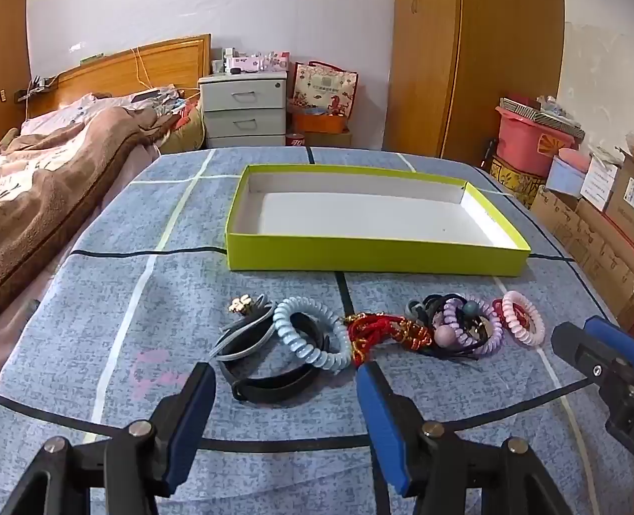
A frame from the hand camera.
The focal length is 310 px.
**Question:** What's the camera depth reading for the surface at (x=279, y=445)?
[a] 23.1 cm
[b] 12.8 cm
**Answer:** b

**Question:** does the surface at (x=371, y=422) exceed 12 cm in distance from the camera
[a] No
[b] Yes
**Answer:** a

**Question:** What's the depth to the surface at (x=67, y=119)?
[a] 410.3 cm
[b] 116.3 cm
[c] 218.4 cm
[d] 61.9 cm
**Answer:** b

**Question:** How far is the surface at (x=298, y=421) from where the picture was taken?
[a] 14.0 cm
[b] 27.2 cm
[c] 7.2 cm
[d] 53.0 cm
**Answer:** a

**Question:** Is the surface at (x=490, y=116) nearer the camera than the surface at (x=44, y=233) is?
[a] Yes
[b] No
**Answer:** b

